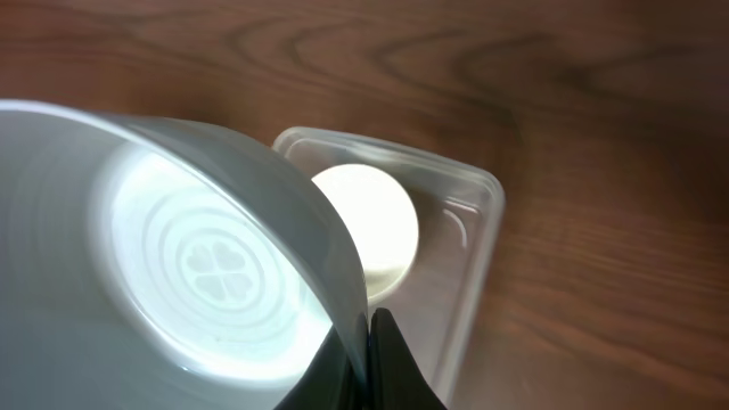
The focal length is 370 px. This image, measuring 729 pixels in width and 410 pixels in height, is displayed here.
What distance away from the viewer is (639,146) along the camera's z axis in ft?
1.02

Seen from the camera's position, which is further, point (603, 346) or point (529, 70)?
point (529, 70)

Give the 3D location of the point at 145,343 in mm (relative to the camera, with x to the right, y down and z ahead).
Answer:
(-87, 57, 148)

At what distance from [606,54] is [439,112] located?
155mm

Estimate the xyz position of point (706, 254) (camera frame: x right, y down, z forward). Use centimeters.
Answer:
(26.9, 4.0, 28.5)

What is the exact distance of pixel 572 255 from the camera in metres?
0.31

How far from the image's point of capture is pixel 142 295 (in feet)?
0.48

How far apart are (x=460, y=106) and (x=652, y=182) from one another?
173 mm

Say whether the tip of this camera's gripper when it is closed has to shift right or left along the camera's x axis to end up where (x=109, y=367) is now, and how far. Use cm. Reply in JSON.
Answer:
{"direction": "left", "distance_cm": 9.6}

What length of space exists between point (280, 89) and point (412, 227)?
240 mm

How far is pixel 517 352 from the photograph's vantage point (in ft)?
1.02

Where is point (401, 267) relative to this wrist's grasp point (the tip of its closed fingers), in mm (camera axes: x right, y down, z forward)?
(32, 15, 199)

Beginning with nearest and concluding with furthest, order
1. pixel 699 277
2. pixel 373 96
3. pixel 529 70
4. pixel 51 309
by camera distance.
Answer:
pixel 51 309 → pixel 699 277 → pixel 529 70 → pixel 373 96

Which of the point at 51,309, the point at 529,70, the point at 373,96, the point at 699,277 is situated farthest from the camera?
the point at 373,96

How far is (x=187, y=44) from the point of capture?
1.569 feet

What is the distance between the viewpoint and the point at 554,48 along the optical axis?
1.130 ft

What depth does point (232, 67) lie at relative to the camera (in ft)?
1.48

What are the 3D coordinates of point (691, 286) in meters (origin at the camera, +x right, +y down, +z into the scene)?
(0.257, 0.064, 0.284)

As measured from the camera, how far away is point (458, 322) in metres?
0.33

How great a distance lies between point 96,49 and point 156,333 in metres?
0.55

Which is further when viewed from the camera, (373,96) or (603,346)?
(373,96)

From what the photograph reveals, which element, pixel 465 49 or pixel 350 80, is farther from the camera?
pixel 350 80

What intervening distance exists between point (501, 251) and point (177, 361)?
269mm

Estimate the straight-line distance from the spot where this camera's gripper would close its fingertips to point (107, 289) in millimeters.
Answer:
112

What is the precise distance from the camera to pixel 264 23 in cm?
44.8

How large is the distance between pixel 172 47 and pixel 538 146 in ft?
1.52

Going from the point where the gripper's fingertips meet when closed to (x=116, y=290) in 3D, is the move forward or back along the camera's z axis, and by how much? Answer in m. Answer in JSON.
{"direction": "forward", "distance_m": 0.051}
